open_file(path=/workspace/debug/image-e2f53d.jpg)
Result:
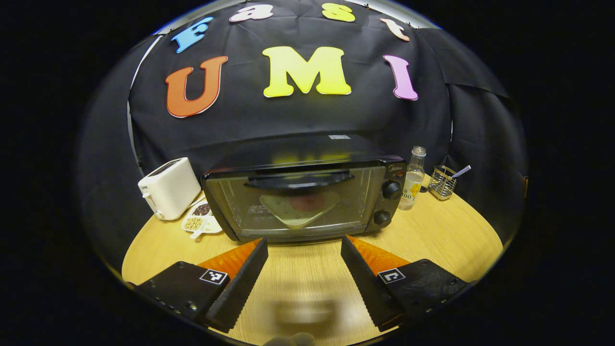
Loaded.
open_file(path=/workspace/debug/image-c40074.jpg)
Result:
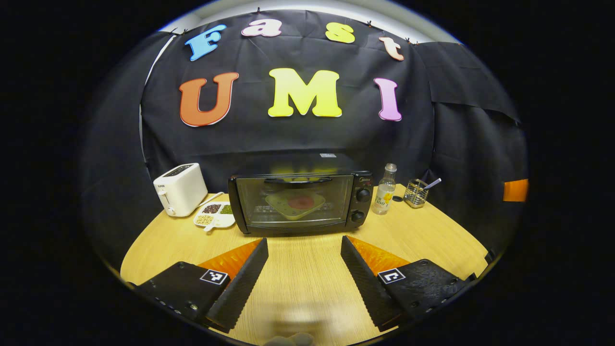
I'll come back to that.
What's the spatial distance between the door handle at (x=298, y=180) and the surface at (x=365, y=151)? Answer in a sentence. The actual distance between the door handle at (x=298, y=180) and the surface at (x=365, y=151) is close to 0.533m.
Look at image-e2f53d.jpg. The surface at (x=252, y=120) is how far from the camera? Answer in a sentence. Looking through the camera, the surface at (x=252, y=120) is about 0.492m away.
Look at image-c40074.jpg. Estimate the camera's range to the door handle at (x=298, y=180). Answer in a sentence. The image puts the door handle at (x=298, y=180) at a depth of 0.306m.
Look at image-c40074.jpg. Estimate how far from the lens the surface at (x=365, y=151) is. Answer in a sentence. From the lens, the surface at (x=365, y=151) is about 0.712m away.
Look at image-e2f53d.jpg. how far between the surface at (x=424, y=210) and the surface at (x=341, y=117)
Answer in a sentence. Going straight from the surface at (x=424, y=210) to the surface at (x=341, y=117) covers 0.460m.
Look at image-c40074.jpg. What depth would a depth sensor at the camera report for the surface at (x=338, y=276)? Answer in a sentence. The depth of the surface at (x=338, y=276) is 0.249m.
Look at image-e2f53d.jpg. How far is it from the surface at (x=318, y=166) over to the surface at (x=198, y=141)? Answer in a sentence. The straight-line distance between the surface at (x=318, y=166) and the surface at (x=198, y=141) is 0.535m.
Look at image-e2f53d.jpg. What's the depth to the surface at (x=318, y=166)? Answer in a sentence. The surface at (x=318, y=166) appears at a camera distance of 0.198m.
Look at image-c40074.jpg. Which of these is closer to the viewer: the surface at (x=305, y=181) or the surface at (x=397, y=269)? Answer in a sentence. Between the surface at (x=305, y=181) and the surface at (x=397, y=269), the lens is nearest to the surface at (x=397, y=269).
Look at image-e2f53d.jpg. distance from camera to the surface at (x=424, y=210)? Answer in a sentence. The z-distance from the camera to the surface at (x=424, y=210) is 0.321m.
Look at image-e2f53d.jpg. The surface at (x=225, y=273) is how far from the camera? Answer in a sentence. The camera depth at the surface at (x=225, y=273) is 0.068m.
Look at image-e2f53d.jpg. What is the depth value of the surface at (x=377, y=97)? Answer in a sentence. Relative to the camera, the surface at (x=377, y=97) sits at a depth of 0.504m.
